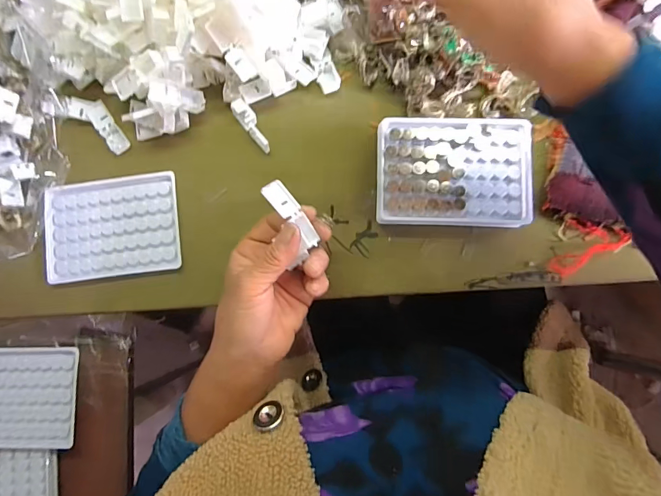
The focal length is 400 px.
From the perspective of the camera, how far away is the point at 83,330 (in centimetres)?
40.1

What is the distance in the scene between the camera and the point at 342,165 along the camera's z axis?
388 mm

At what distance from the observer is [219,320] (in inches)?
11.99

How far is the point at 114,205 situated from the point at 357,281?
245mm

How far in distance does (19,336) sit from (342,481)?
13.99 inches

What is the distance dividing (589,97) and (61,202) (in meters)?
0.429

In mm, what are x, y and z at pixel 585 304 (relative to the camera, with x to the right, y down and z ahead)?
(680, 150, 1139)

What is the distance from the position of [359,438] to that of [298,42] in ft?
1.150

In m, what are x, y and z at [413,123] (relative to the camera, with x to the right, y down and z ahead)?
(0.074, -0.112, 0.368)

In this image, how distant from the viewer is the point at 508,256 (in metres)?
0.382

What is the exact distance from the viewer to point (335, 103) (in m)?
0.394

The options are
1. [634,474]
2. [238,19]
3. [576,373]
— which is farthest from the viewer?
[576,373]

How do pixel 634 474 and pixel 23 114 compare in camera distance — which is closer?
pixel 634 474

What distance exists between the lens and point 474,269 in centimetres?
37.9

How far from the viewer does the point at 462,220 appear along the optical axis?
0.368m

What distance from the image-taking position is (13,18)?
13.52 inches

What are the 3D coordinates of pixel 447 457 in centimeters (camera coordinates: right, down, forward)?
(7.7, 13.9, 27.5)

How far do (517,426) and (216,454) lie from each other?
0.672ft

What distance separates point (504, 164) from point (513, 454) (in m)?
0.236

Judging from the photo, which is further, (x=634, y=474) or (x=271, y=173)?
(x=271, y=173)

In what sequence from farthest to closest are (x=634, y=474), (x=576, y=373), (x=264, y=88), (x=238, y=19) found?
1. (x=576, y=373)
2. (x=264, y=88)
3. (x=238, y=19)
4. (x=634, y=474)

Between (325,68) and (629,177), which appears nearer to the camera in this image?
(629,177)

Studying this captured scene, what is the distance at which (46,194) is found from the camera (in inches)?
14.50
